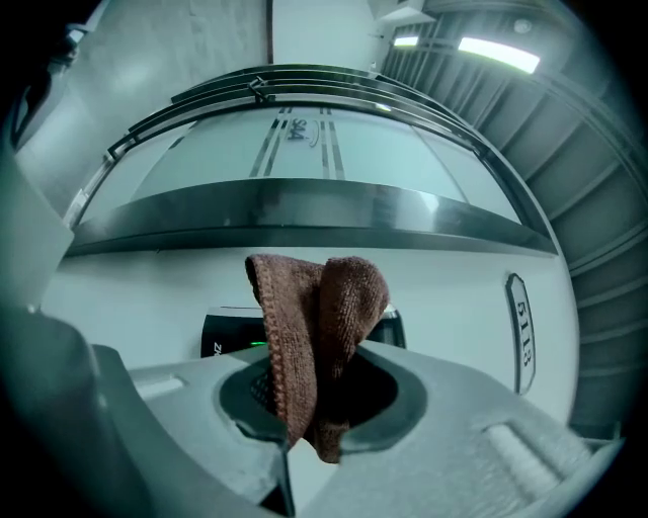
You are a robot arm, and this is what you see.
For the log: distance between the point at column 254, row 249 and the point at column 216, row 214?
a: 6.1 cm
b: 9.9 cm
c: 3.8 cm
a
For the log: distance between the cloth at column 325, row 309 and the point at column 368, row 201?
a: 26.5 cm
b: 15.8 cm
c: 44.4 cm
b
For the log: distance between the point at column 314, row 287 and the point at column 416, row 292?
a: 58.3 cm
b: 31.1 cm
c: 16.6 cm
c
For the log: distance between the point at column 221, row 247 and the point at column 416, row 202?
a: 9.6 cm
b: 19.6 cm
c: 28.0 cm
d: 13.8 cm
c
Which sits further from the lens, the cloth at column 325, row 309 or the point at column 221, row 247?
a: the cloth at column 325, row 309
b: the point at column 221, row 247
b
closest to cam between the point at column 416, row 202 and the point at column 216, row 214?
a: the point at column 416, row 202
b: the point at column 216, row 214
b
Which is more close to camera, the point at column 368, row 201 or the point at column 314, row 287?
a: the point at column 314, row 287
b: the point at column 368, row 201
a
